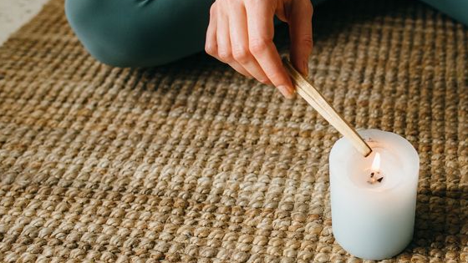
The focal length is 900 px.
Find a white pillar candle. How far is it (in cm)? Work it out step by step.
Location: (374, 194)
Endpoints: (371, 257), (378, 131)
Size in pixels = √((378 - 371)² + (257 - 131)²) = 126 px
Real size ≈ 9.7 cm
Distance = focal length · real size / size in pixels = 900 · 9.7 / 126 = 69.3 cm
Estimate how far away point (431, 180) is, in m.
0.803
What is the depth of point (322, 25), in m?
1.022
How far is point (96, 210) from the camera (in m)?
0.771
